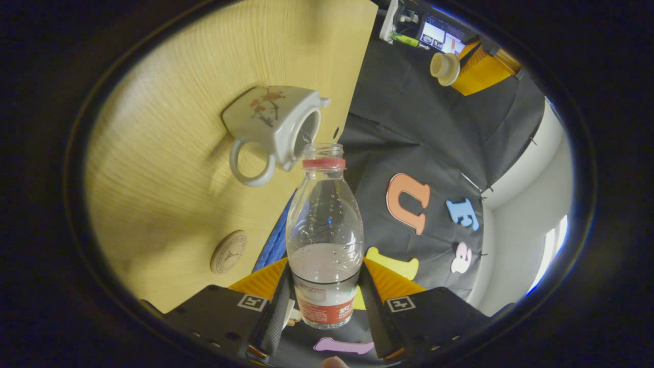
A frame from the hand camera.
how far between the surface at (243, 168) and the surface at (248, 73)
(Unit: centimetres) Number only.
Answer: 15.4
Please give distance of the surface at (392, 293) from the surface at (310, 208). (Unit: centimetres) Number only.
Answer: 8.4
Work out how far the surface at (248, 73) is from the camera's viewpoint. (Unit: centimetres) Number only.
Answer: 11.9
From the camera, how far is the surface at (243, 168) in centimetres? Number only.
Answer: 22.1
